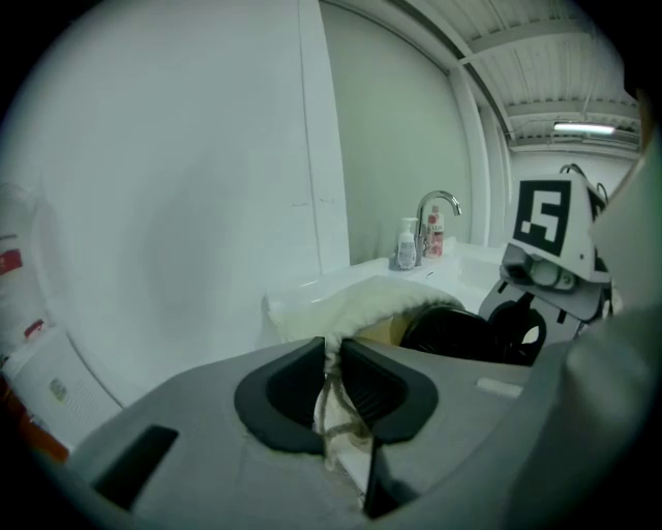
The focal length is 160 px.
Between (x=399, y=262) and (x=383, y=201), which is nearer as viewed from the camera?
(x=399, y=262)

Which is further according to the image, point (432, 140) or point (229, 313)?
point (432, 140)

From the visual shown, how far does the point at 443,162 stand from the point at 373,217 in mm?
816

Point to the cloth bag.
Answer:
[362, 305]

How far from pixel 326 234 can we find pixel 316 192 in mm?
113

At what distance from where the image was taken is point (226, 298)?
1.088ft

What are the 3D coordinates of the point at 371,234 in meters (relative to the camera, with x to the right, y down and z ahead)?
(0.177, -0.129, 0.678)

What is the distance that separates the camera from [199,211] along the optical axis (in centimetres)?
27.1

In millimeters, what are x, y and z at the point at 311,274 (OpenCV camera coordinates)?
(-55, 31, 418)

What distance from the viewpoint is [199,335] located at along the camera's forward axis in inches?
12.34

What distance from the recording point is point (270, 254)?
360mm

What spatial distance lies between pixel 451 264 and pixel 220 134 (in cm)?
87.9

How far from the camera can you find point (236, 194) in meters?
0.298

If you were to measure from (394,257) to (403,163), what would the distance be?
0.560m

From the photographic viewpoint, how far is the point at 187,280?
0.285 meters

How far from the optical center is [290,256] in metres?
0.382

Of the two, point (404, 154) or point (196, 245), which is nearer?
point (196, 245)

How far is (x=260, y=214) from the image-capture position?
0.331 m
